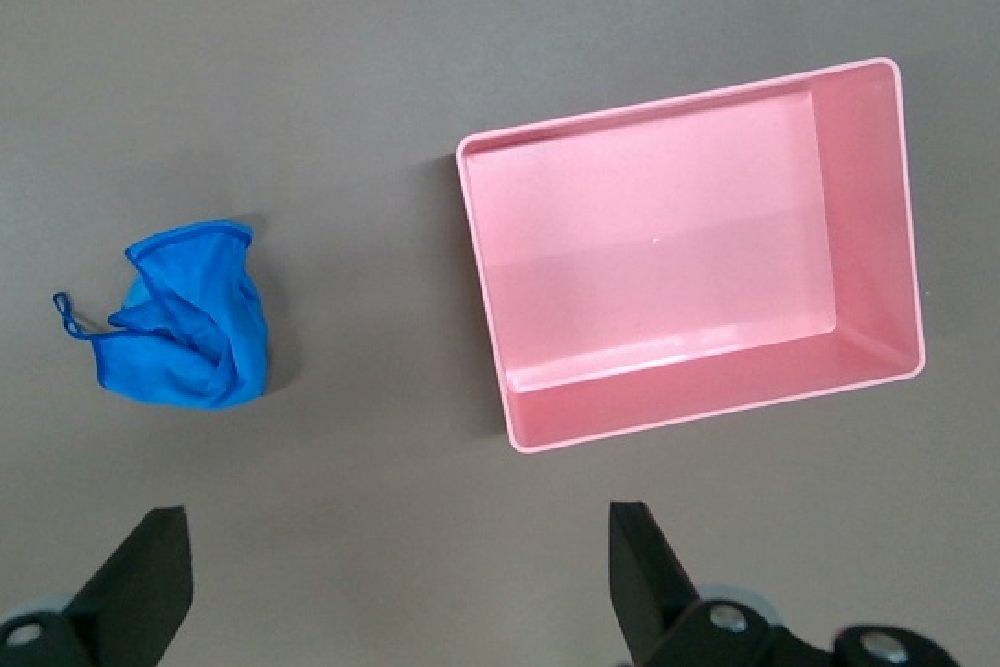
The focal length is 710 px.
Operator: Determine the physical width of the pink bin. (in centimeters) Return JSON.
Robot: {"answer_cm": 33.7}
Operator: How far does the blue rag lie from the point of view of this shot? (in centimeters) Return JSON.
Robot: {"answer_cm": 60.7}
